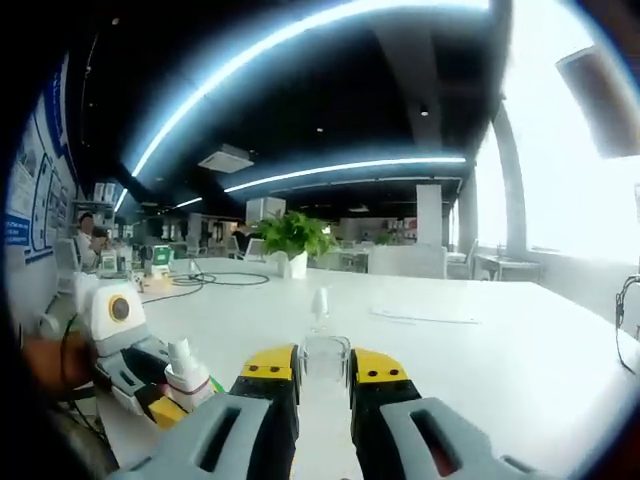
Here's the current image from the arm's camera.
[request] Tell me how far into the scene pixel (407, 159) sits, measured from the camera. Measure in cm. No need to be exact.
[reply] approx. 350 centimeters
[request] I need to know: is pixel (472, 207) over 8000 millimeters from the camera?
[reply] no
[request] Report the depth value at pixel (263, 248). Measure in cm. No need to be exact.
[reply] approx. 91 centimeters
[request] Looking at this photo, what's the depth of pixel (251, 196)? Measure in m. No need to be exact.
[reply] approx. 5.29 meters
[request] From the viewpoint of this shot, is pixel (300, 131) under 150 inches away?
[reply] yes
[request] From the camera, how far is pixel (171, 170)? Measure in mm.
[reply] approx. 3628 millimeters
